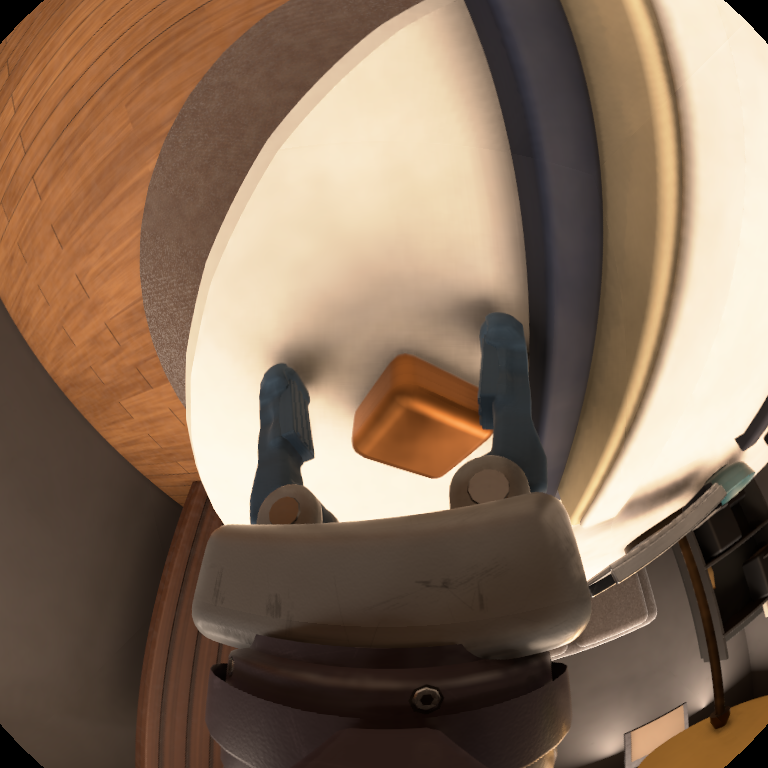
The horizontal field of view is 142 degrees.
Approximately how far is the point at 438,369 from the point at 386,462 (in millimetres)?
47

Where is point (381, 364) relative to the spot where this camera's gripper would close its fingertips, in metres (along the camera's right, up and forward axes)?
(-0.003, -0.002, 0.010)

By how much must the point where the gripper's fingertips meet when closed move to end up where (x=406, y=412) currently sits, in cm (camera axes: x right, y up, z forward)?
(0.7, -2.1, -1.0)

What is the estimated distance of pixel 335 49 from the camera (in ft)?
1.382

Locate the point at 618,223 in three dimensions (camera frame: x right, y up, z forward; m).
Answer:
(0.066, 0.045, 0.061)

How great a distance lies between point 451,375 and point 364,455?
51 millimetres

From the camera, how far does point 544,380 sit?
0.362 ft

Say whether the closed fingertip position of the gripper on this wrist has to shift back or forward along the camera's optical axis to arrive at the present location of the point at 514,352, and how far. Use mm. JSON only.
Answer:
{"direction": "back", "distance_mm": 29}

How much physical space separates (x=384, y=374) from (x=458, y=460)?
51 mm

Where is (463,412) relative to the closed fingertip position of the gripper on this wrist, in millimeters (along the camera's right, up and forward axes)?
(29, -21, -5)

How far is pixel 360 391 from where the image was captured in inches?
5.61

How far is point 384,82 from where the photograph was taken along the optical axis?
0.063m

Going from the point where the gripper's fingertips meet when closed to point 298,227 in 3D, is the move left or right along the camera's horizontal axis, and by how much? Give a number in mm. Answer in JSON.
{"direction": "left", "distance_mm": 31}

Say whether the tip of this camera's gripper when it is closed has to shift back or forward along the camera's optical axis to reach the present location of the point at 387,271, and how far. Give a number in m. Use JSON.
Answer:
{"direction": "back", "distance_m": 0.018}

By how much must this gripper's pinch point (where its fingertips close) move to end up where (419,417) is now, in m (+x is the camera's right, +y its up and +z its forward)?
(0.012, -0.023, -0.009)

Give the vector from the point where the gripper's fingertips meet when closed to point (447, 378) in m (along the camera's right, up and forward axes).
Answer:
(0.025, -0.008, 0.003)

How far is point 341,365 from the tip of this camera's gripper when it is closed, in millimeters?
22

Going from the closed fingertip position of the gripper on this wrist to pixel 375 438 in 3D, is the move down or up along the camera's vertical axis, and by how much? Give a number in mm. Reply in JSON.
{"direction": "down", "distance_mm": 32}

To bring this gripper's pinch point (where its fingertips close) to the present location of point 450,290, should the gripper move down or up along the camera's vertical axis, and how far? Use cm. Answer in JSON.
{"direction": "up", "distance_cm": 2.4}

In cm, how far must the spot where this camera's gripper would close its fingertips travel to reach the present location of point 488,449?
9.3
